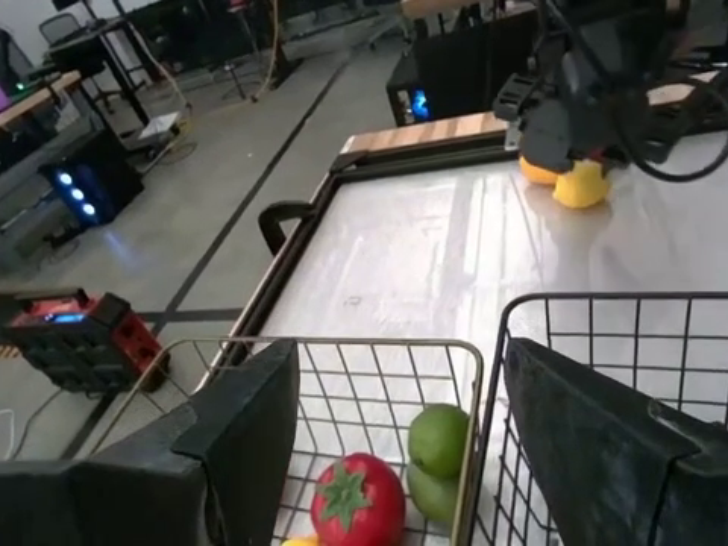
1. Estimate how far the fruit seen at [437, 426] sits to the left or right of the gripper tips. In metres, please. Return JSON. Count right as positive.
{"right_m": 0.046}
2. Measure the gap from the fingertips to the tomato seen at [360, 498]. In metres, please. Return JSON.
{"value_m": 0.258}
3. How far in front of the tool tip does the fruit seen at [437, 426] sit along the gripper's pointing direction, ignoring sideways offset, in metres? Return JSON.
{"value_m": 0.194}
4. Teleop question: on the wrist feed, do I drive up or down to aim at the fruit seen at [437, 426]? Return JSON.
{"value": "down"}
